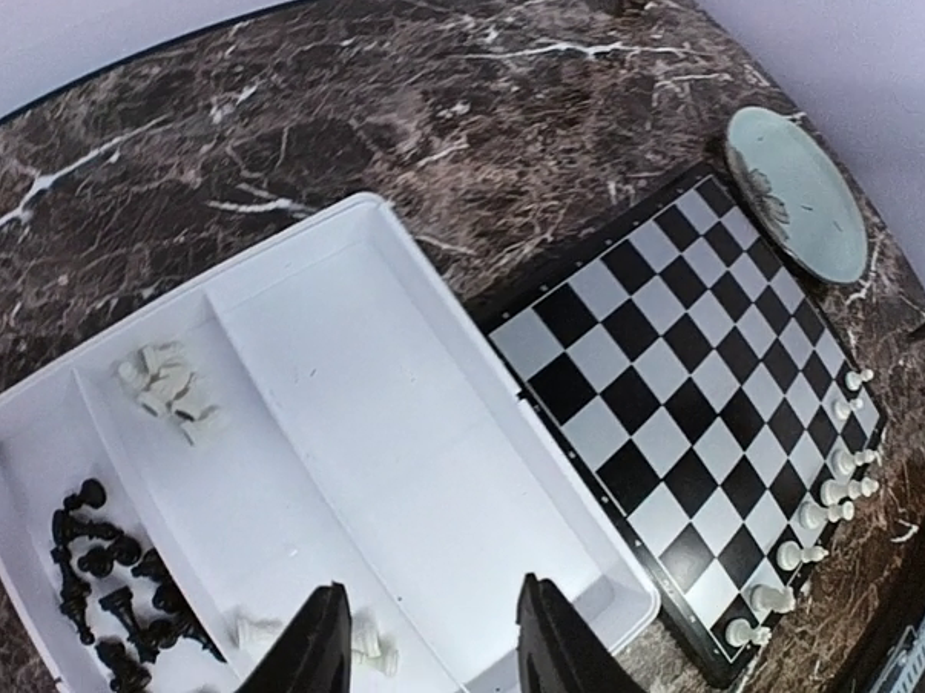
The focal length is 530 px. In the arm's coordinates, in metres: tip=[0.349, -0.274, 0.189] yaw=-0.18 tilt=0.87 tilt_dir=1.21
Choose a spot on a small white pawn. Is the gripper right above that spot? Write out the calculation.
Small white pawn: pixel (740, 632)
Going straight down, the gripper lands at: (365, 574)
Offset right in the image ~ 0.216 m
Offset up in the image ~ -0.057 m
Image right, in the arm's axes = (cos(yaw), sin(yaw)) = (cos(-0.18), sin(-0.18)) = (0.984, -0.179)
Image up, in the arm's axes = (-sin(yaw), cos(yaw)) = (0.179, 0.984)
Move = offset right * image right + offset up * image up = 0.216 * (0.984, -0.179) + (-0.057) * (0.179, 0.984) = (0.202, -0.095) m
Goal = tip + move = (0.349, -0.274) + (0.202, -0.095) = (0.551, -0.369) m
Distance to move = sqrt(0.202**2 + (-0.095)**2) = 0.223 m
Lined up (within 0.02 m)? 0.223 >= 0.02, so no
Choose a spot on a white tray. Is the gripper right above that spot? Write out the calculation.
White tray: pixel (379, 462)
Going straight down, the gripper lands at: (365, 574)
Offset right in the image ~ 0.007 m
Offset up in the image ~ 0.058 m
Image right, in the arm's axes = (cos(yaw), sin(yaw)) = (cos(-0.18), sin(-0.18)) = (0.984, -0.179)
Image up, in the arm's axes = (-sin(yaw), cos(yaw)) = (0.179, 0.984)
Move = offset right * image right + offset up * image up = 0.007 * (0.984, -0.179) + 0.058 * (0.179, 0.984) = (0.017, 0.056) m
Goal = tip + move = (0.349, -0.274) + (0.017, 0.056) = (0.366, -0.218) m
Distance to move = sqrt(0.017**2 + 0.056**2) = 0.059 m
Lined up (within 0.02 m)? 0.059 >= 0.02, so no
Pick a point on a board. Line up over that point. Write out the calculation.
Board: pixel (672, 354)
Going straight down, the gripper lands at: (365, 574)
Offset right in the image ~ 0.185 m
Offset up in the image ~ 0.120 m
Image right, in the arm's axes = (cos(yaw), sin(yaw)) = (cos(-0.18), sin(-0.18)) = (0.984, -0.179)
Image up, in the arm's axes = (-sin(yaw), cos(yaw)) = (0.179, 0.984)
Move = offset right * image right + offset up * image up = 0.185 * (0.984, -0.179) + 0.120 * (0.179, 0.984) = (0.204, 0.085) m
Goal = tip + move = (0.349, -0.274) + (0.204, 0.085) = (0.553, -0.189) m
Distance to move = sqrt(0.204**2 + 0.085**2) = 0.221 m
Lined up before the move (within 0.02 m)? 0.221 >= 0.02, so no
